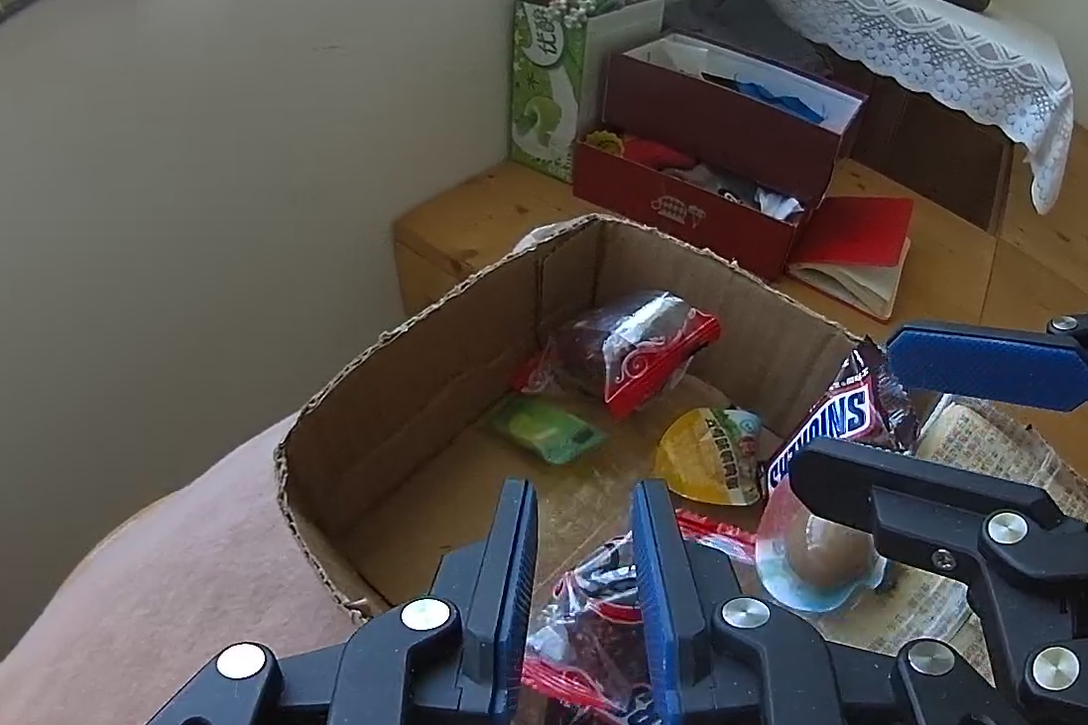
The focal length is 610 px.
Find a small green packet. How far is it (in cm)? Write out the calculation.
Pixel: (547, 431)
Edges: (500, 405), (587, 452)
Size in pixels = √((587 − 500)² + (452 − 405)²) = 99 px
Physical size ≈ 4.1 cm
Distance = focal length × physical size ÷ size in pixels = 610 × 4.1 ÷ 99 = 25.3 cm
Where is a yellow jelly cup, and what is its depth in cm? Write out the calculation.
Pixel: (711, 456)
Edges: (654, 455), (759, 457)
Size in pixels = √((759 − 654)² + (457 − 455)²) = 105 px
Physical size ≈ 4.0 cm
Distance = focal length × physical size ÷ size in pixels = 610 × 4.0 ÷ 105 = 23.2 cm
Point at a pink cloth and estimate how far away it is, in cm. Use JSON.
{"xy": [151, 625], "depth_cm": 16.7}
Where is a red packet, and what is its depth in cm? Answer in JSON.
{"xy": [647, 352], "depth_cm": 21.0}
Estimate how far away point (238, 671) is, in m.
0.062
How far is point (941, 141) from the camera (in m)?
1.139
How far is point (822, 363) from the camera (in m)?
0.221
